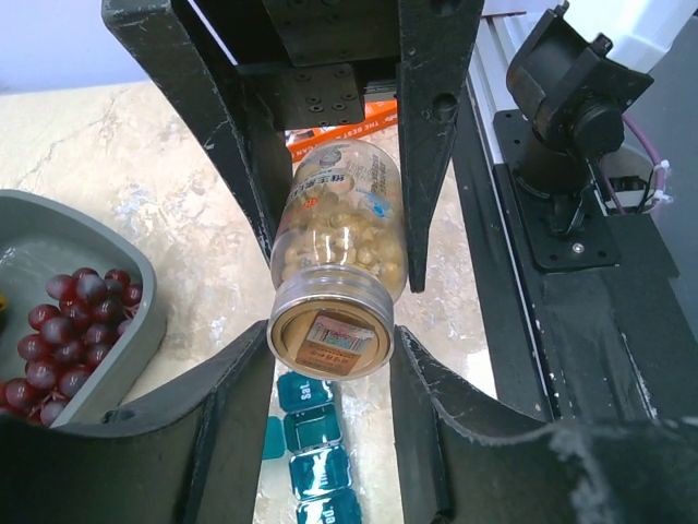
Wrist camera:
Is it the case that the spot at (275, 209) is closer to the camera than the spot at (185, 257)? yes
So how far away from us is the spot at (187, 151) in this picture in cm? ~49.0 centimeters
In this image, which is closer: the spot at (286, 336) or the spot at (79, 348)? the spot at (286, 336)
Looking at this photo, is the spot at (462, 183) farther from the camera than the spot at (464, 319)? yes
